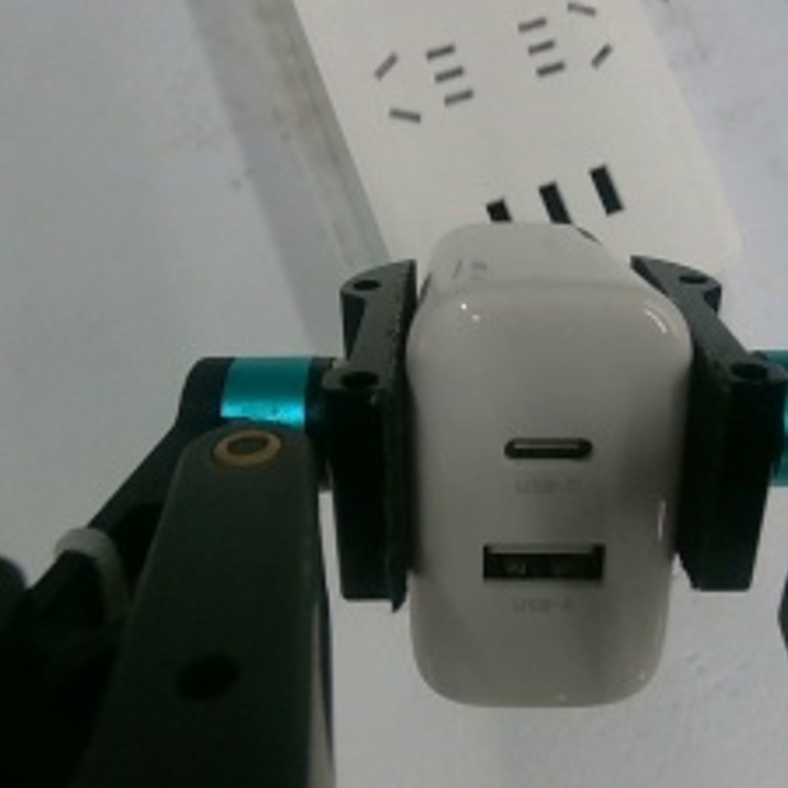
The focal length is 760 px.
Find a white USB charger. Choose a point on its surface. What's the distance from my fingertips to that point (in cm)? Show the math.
Where the fingertips would meet: pixel (521, 411), depth ≈ 11.2 cm
White USB charger: pixel (544, 474), depth ≈ 9.3 cm
Ahead = object depth - fingertip depth = 9.3 - 11.2 = -1.9 cm
Right of the fingertips ≈ 0.1 cm
Down from the fingertips ≈ 0.7 cm
Distance = √(ahead² + right² + down²) = √((-1.9)² + 0.1² + 0.7²) = 2.0 cm
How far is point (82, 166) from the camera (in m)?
0.205
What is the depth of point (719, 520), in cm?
8.8
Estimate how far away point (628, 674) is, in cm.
10.0
